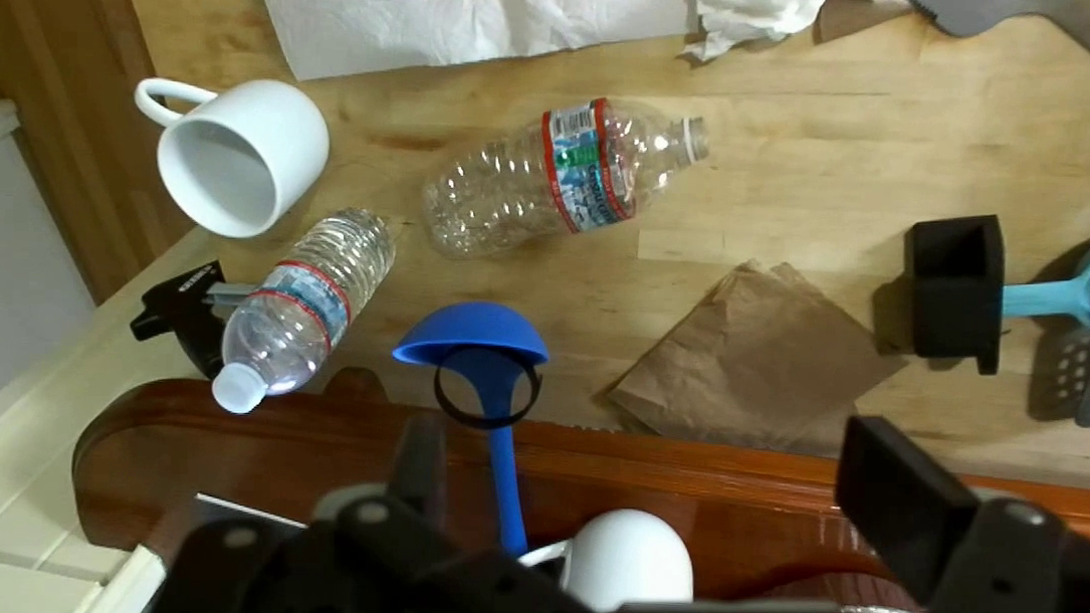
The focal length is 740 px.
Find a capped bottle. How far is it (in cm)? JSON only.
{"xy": [303, 300], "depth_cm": 46.8}
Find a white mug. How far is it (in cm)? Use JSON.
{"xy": [637, 563], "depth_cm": 43.0}
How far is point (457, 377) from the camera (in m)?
0.451
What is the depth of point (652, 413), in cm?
61.3
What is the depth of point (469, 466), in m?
0.486
